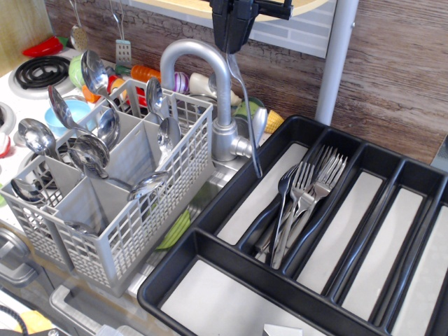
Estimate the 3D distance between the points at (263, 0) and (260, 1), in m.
0.006
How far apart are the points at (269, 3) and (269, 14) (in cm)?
0.9
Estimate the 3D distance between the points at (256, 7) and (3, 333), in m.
0.311
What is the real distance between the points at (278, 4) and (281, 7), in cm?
0.6
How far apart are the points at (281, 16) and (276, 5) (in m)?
0.010
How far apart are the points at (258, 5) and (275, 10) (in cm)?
1.5
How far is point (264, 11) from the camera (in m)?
0.370
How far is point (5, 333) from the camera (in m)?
0.259
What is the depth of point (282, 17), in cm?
36.7
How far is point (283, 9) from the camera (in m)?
0.363
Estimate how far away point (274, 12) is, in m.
0.367
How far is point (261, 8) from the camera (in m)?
0.369
